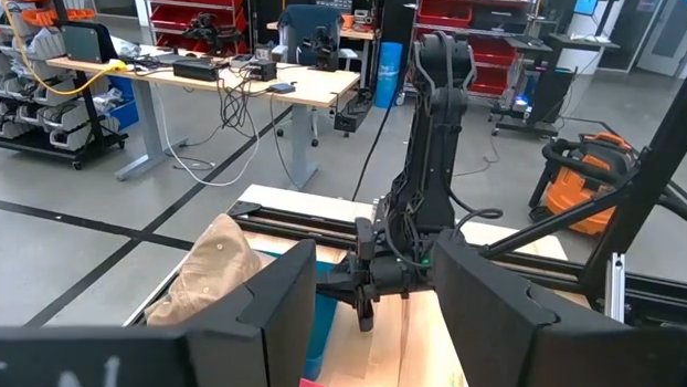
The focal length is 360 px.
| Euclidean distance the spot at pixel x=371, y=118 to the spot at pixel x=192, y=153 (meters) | 2.064 |
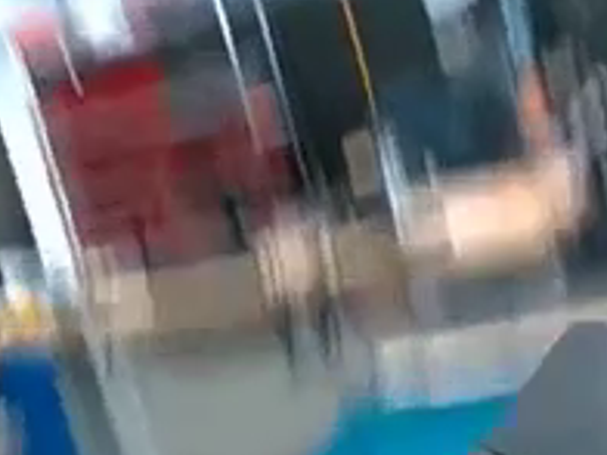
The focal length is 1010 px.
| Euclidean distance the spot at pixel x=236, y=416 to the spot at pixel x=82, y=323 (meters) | 1.422 |
